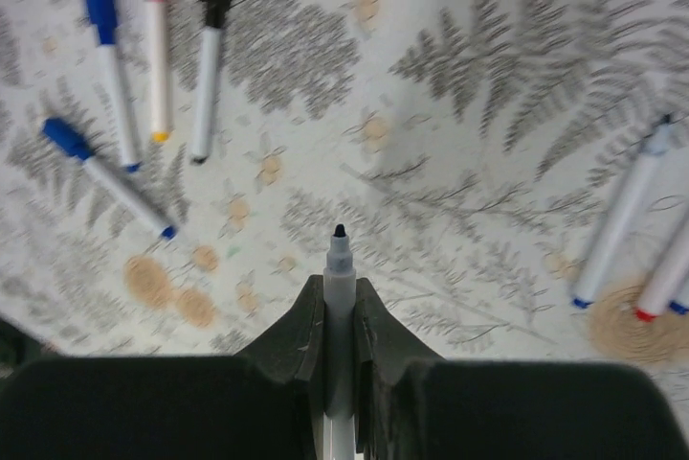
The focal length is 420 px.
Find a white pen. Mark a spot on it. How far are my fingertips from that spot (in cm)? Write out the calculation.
Where the fingertips would meet: at (341, 285), depth ≈ 14.9 cm
White pen: at (625, 210), depth ≈ 17.7 cm
Ahead = object depth − fingertip depth = 17.7 − 14.9 = 2.8 cm
Right of the fingertips ≈ 12.2 cm
Down from the fingertips ≈ -2.9 cm
Distance = √(ahead² + right² + down²) = √(2.8² + 12.2² + (-2.9)²) = 12.8 cm
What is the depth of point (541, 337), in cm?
20.6
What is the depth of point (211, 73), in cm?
21.5
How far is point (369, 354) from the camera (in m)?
0.083
